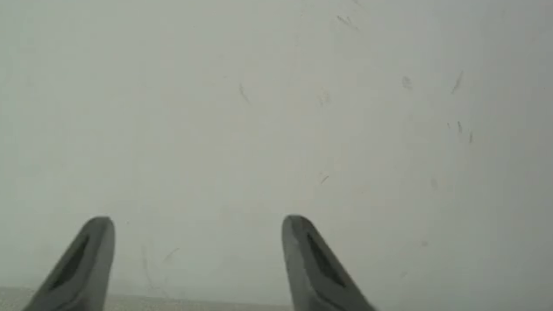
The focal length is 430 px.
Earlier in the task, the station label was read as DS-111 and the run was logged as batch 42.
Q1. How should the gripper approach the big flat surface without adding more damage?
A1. Slowly, without scraping it

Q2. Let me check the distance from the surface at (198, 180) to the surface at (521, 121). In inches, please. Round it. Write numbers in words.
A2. Seventeen inches.

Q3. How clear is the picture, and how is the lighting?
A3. The picture is rather soft and hazy, with dim, fairly even light.

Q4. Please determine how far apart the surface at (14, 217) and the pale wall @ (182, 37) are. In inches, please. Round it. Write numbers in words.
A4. Thirteen inches.

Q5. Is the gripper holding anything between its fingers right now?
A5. No

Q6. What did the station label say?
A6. DS-111

